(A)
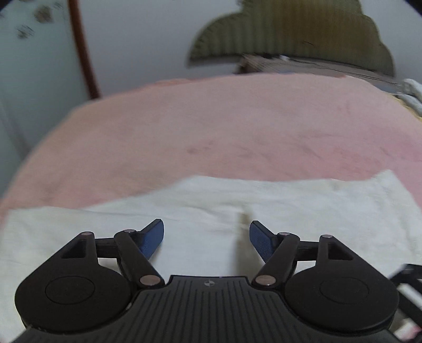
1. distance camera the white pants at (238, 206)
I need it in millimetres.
186
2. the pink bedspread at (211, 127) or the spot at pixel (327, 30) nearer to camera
pink bedspread at (211, 127)
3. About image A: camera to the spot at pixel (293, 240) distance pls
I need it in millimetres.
92
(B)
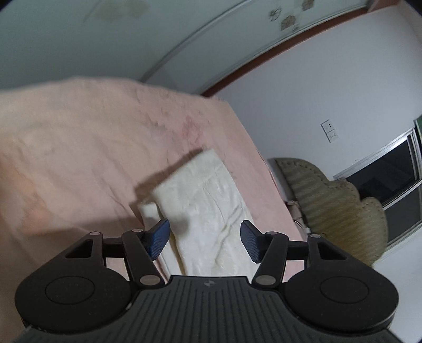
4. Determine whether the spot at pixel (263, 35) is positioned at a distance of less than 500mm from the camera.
Nope.
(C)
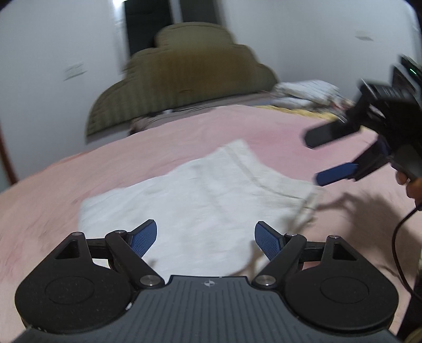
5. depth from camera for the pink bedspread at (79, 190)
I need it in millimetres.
410
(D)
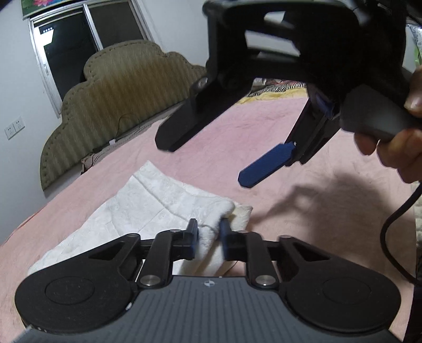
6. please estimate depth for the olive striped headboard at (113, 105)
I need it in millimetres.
1467
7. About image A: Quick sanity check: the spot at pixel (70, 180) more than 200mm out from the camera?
Yep.
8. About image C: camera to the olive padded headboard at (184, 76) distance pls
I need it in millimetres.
1602
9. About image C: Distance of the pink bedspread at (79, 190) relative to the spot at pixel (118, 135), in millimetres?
1244
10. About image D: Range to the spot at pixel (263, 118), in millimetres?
415
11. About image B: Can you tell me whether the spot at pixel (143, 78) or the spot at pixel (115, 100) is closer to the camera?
spot at pixel (115, 100)
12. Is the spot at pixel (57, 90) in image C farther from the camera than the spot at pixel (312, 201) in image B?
Nope.
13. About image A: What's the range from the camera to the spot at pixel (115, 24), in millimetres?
1023
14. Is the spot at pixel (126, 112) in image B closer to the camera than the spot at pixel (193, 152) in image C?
Yep.
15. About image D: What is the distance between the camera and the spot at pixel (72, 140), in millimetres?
1273
